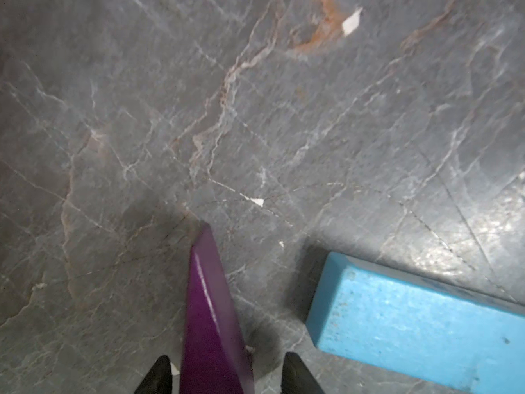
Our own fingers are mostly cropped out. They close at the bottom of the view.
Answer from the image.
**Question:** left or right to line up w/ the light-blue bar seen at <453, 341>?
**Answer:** Right

